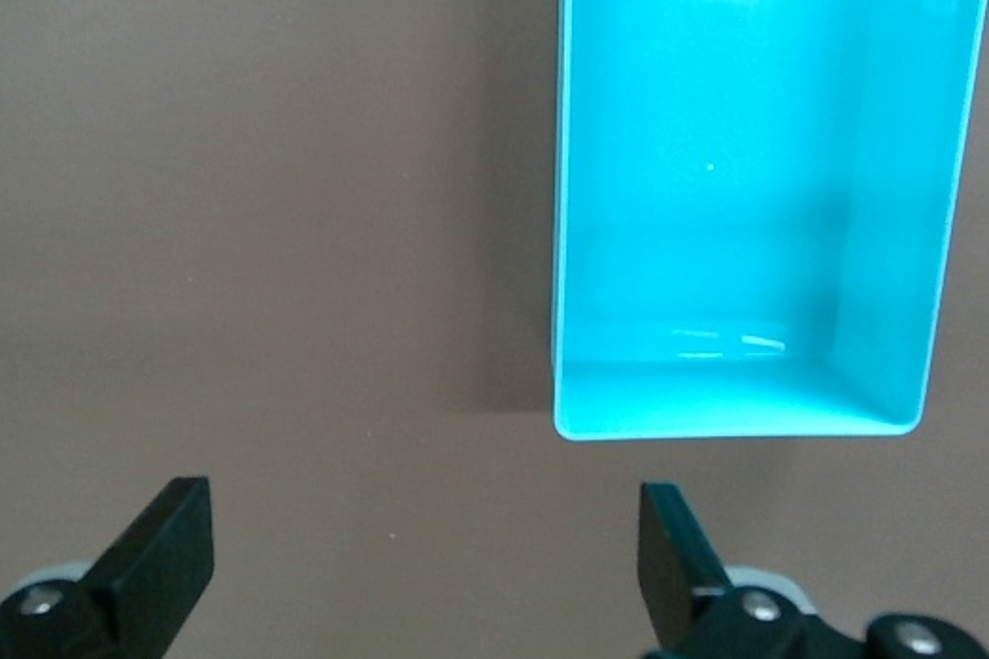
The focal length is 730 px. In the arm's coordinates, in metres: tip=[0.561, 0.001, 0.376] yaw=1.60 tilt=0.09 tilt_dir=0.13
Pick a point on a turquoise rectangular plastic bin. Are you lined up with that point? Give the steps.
Turquoise rectangular plastic bin: pixel (767, 65)
Where the gripper would land: (455, 209)
Gap right in the picture ≈ 0.223 m
Gap up in the picture ≈ 0.100 m
Picture right, in the arm's axes = (cos(yaw), sin(yaw)) = (cos(1.60), sin(1.60)) = (-0.029, 1.000)
Picture up, in the arm's axes = (-sin(yaw), cos(yaw)) = (-1.000, -0.029)
Move = gap right * picture right + gap up * picture up = 0.223 * (-0.029, 1.000) + 0.100 * (-1.000, -0.029) = (-0.106, 0.220) m
Target = tip + move = (0.561, 0.001) + (-0.106, 0.220) = (0.455, 0.221) m
Length of the move = sqrt((-0.106)^2 + 0.220^2) = 0.244 m
Lined up (within 0.02 m)? 0.244 >= 0.02, so no
